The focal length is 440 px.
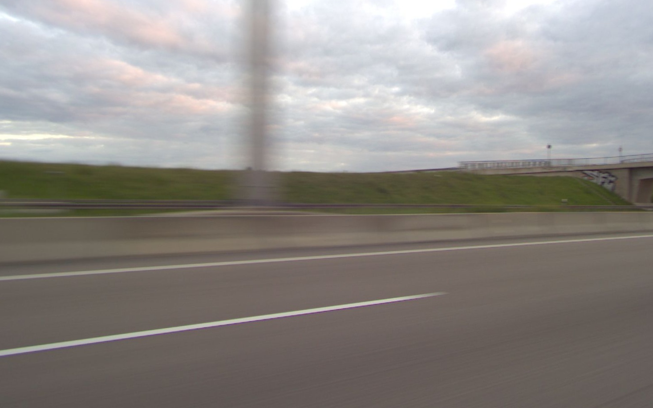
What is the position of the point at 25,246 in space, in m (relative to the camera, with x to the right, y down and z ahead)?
(-5.47, 0.74, 8.11)

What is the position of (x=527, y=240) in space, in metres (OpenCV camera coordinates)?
(6.38, 1.10, 13.82)

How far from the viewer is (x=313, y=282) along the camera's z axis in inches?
278

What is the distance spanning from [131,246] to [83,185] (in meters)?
23.4

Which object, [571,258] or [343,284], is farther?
[571,258]

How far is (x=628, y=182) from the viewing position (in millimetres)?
61868

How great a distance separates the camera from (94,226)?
8692 mm

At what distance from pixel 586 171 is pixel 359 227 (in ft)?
216

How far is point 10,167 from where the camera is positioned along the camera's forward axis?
92.8 feet

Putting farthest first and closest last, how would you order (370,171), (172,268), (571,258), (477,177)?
(477,177) → (370,171) → (571,258) → (172,268)

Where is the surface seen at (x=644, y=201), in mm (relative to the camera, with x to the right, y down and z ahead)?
(46628, -338, 63275)

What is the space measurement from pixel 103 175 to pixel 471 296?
98.6 ft

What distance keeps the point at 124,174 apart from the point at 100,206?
7.16 meters

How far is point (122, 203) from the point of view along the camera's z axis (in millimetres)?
25216

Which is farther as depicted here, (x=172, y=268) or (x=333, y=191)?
(x=333, y=191)

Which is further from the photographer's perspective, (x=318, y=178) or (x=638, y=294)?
(x=318, y=178)

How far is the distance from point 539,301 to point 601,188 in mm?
66099

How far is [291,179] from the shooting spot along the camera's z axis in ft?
124

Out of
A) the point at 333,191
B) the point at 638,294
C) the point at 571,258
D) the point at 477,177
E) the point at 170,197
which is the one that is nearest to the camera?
the point at 638,294

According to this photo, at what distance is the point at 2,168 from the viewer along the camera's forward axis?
28.0m

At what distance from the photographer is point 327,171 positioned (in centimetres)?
4126

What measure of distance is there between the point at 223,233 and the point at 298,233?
1.86 metres

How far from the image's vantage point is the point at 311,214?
11.4 m
